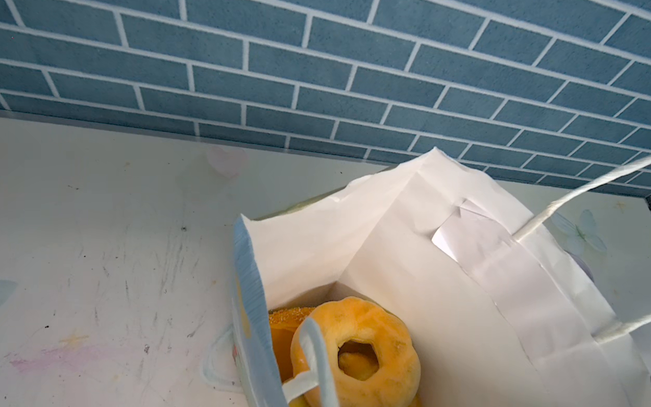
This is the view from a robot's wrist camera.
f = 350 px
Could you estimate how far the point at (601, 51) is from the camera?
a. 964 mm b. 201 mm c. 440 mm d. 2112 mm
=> c.
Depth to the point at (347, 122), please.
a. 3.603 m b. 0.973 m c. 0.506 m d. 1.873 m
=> c.
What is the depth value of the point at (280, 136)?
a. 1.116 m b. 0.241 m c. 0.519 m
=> c.
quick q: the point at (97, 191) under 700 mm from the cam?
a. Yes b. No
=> a.
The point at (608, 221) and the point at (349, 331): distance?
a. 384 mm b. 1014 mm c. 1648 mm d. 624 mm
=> d.
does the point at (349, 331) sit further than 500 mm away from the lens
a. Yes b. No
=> b.
